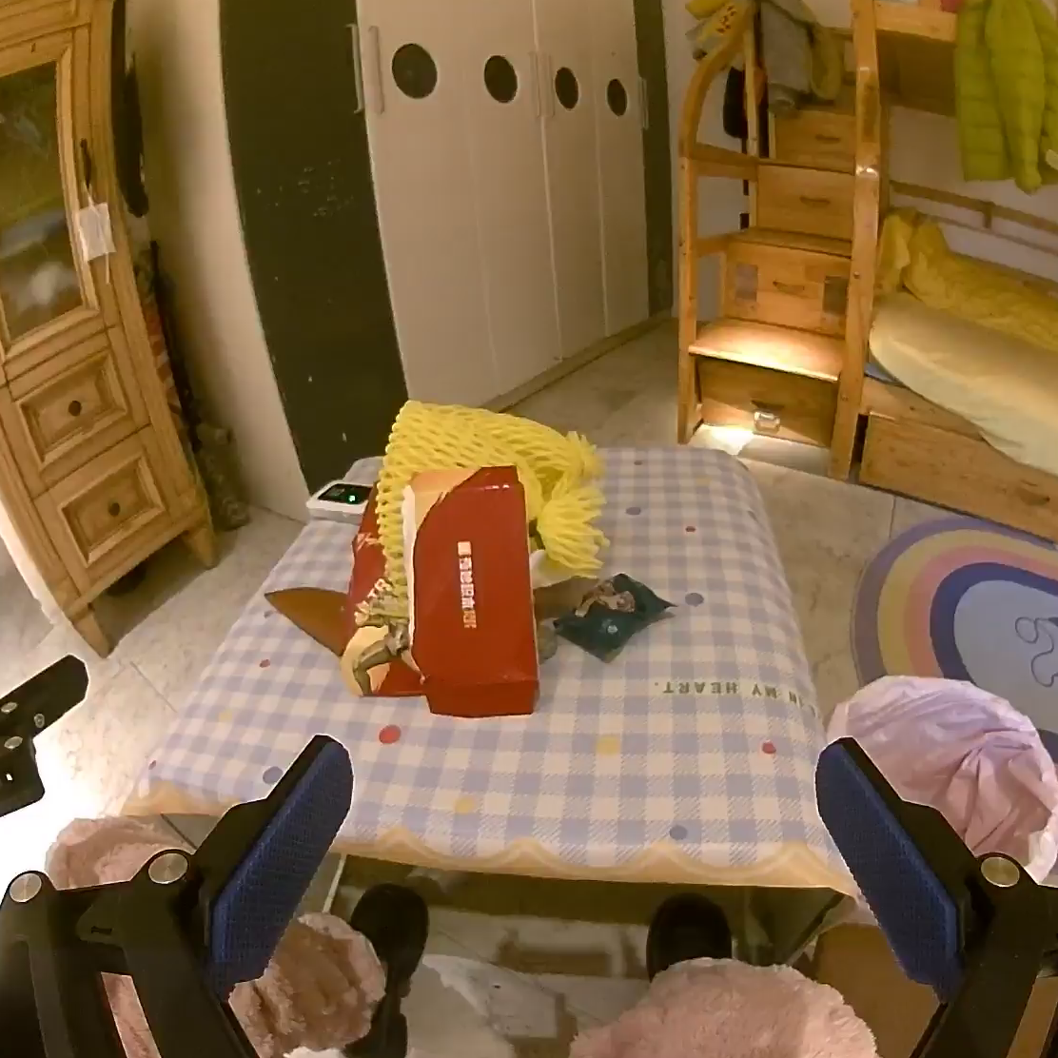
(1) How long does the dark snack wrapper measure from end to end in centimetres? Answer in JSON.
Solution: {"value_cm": 6.8}
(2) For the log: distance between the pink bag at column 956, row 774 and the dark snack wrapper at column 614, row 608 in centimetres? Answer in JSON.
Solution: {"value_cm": 47.2}
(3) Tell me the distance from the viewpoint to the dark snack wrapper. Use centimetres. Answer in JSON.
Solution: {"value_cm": 41.1}
